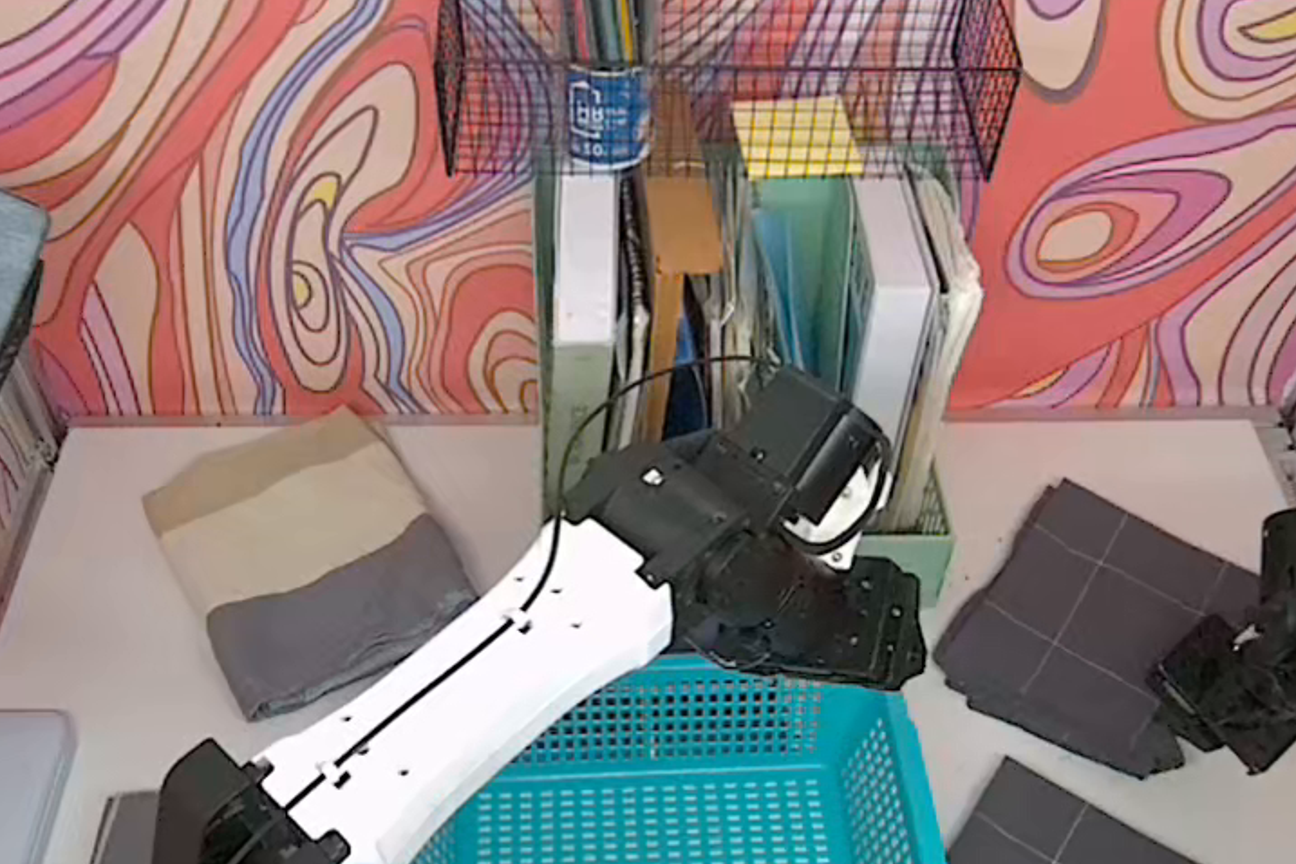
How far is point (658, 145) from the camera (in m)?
0.864
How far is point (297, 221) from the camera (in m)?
1.106
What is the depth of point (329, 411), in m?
1.208
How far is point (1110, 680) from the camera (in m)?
1.037
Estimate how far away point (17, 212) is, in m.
0.826
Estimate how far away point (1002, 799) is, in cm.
96.7
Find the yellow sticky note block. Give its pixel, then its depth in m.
(776, 136), 0.931 m
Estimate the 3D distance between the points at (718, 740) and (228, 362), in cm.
58.5
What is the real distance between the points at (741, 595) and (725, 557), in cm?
3.6
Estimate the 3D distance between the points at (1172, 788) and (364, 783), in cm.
70.3
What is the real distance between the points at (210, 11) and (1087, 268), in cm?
74.8
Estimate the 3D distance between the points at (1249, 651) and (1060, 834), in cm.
18.8
